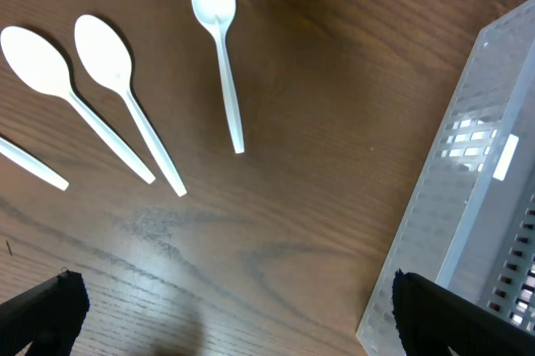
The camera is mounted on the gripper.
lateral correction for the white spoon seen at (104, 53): 11.1cm to the left.
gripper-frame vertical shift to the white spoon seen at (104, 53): 4.2cm up.
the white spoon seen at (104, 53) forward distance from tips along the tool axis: 22.2cm.
